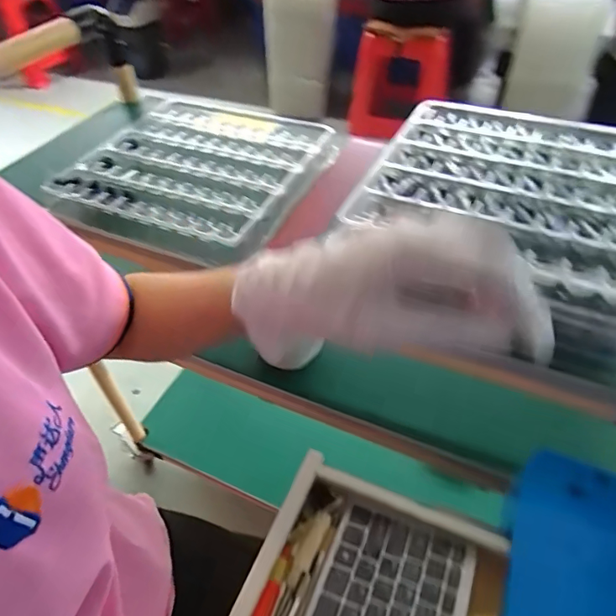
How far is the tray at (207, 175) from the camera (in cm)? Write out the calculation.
Endpoints: (43, 188), (334, 131)
Physical size ≈ 35.4 cm
Size in the image = √((334 − 43)² + (188 − 131)²) = 297 px
Focal length ≈ 470 px
Distance = focal length × physical size / size in the image = 470 × 35.4 / 297 = 56.0 cm
